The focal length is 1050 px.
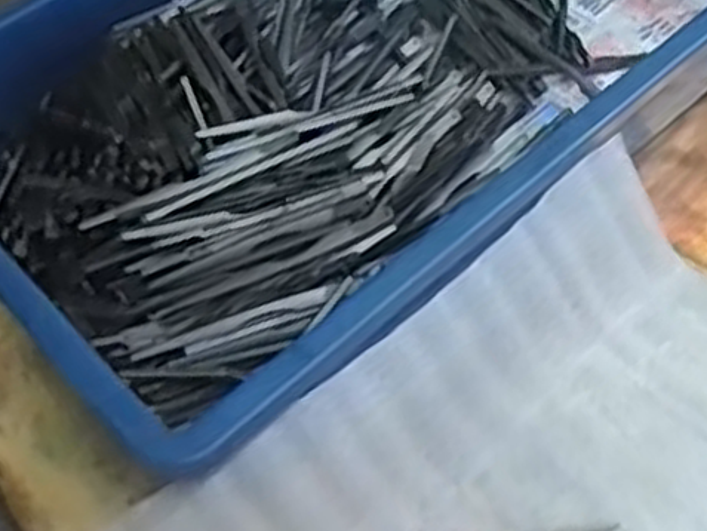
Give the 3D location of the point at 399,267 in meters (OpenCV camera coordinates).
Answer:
(0.019, 0.001, 0.424)

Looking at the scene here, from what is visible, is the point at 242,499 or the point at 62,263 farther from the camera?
the point at 62,263

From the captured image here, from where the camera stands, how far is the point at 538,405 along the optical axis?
45.9cm

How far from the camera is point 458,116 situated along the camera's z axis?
48.2 cm

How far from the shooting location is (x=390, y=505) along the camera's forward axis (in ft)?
1.421

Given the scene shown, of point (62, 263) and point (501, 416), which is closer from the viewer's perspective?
point (501, 416)

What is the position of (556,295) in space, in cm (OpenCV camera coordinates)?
(9.2, 1.4, 46.7)

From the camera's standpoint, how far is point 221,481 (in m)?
0.423

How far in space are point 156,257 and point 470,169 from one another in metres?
0.146

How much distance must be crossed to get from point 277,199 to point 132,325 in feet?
0.282

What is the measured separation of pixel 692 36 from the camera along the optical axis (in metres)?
0.480

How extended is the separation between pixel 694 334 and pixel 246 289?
0.202m

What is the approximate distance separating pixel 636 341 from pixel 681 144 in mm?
130

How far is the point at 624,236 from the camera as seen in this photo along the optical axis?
48.4cm

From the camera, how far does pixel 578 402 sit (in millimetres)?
459

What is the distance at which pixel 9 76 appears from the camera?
56.4 centimetres

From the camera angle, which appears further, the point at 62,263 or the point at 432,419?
the point at 62,263

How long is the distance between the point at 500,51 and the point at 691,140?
0.377 ft

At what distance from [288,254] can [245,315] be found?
0.106ft

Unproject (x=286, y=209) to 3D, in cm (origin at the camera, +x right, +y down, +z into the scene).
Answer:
(-2.9, -2.5, 46.3)

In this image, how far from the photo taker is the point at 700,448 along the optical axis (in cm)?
43.4
